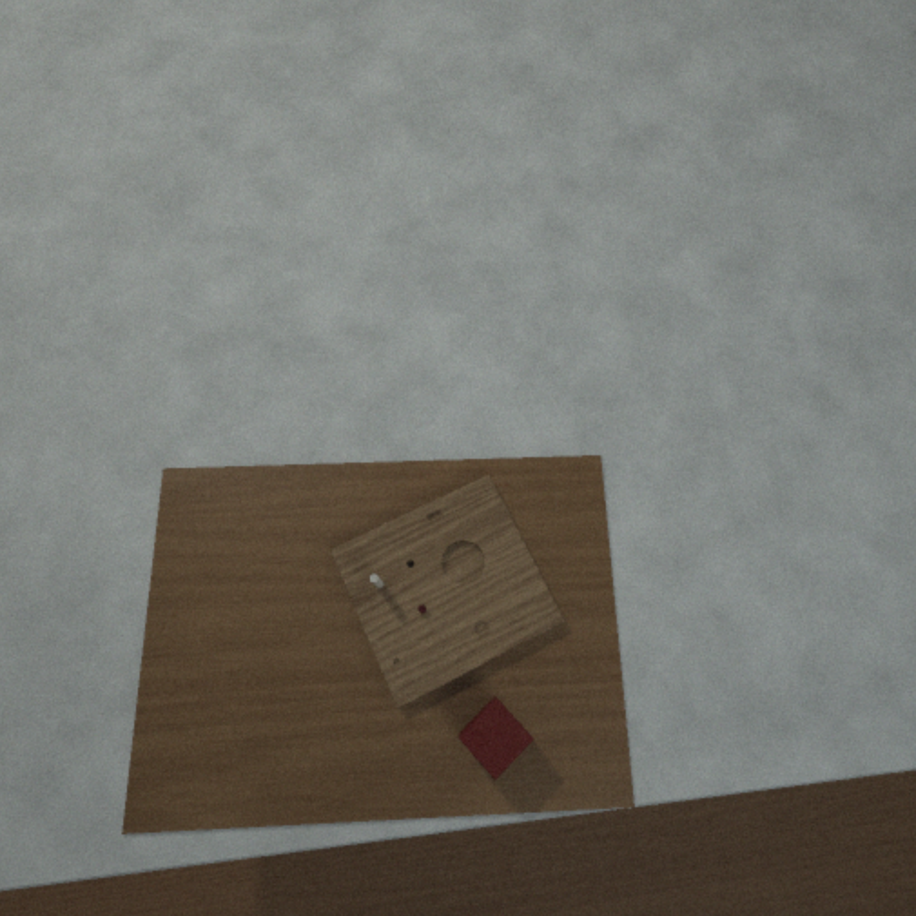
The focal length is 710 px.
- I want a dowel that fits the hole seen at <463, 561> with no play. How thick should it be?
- Approx. 1.4 inches.
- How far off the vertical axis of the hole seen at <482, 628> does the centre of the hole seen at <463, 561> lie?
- Approx. 2.1 inches.
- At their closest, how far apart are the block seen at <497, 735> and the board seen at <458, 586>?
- Approx. 1.0 inches.
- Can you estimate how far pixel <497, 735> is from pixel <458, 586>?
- Approx. 4.5 inches.
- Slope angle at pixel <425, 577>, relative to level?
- Approx. 0 deg.
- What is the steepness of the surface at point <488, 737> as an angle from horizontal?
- Approx. 0 deg.
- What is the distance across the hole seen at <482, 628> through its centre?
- Approx. 0.5 inches.
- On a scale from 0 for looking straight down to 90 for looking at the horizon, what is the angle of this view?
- Approx. 17 deg.
